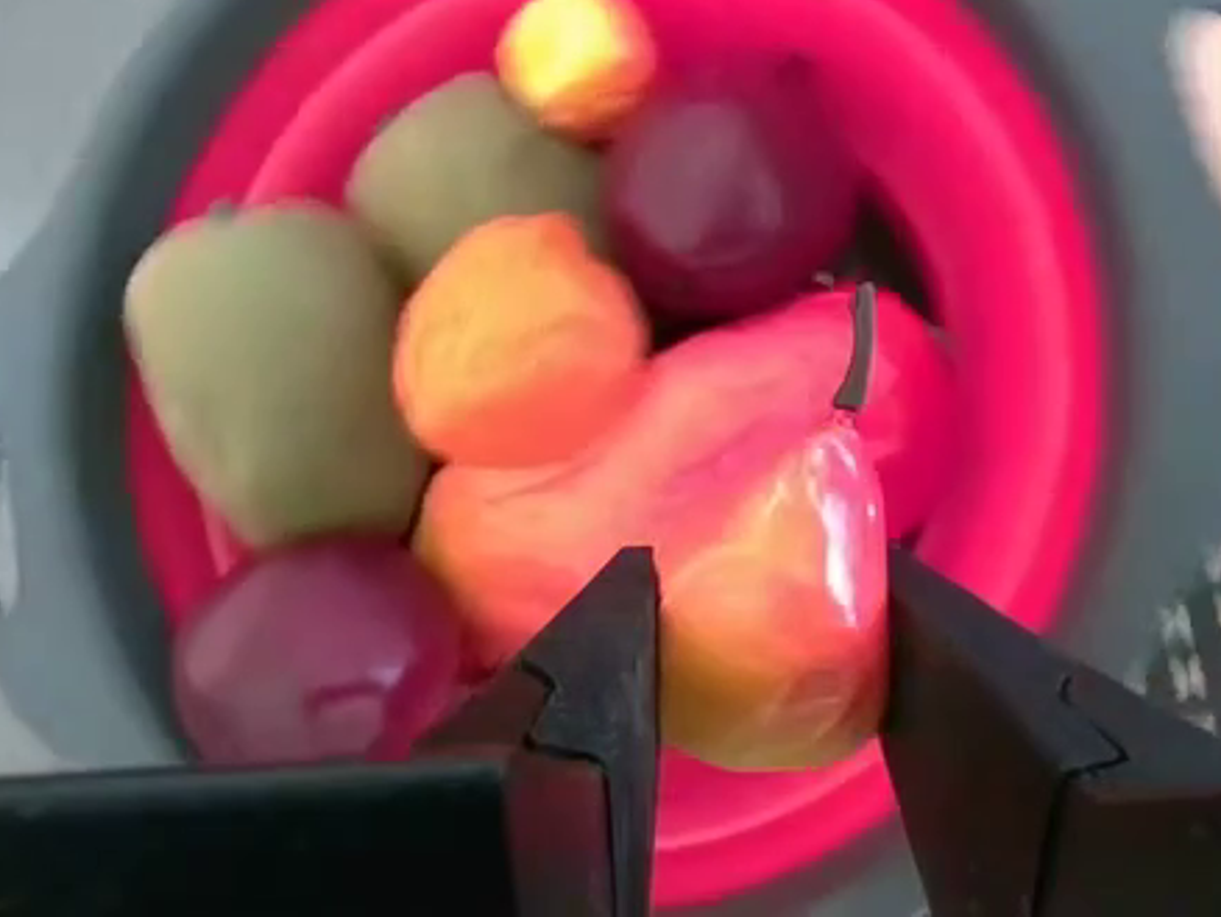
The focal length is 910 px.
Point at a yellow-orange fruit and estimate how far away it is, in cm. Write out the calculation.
Pixel: (519, 360)
Endpoints: (415, 434), (610, 268)
Size in pixels = √((610 − 415)² + (434 − 268)²) = 256 px
True size ≈ 4.2 cm
Depth = focal length × true size / size in pixels = 910 × 4.2 / 256 = 14.9 cm
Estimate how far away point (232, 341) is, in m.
0.156
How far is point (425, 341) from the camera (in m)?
0.144
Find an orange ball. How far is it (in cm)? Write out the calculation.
Pixel: (575, 48)
Endpoints: (526, 108), (631, 4)
Size in pixels = √((631 − 526)² + (108 − 4)²) = 148 px
True size ≈ 2.8 cm
Depth = focal length × true size / size in pixels = 910 × 2.8 / 148 = 17.2 cm
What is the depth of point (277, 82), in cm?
18.3
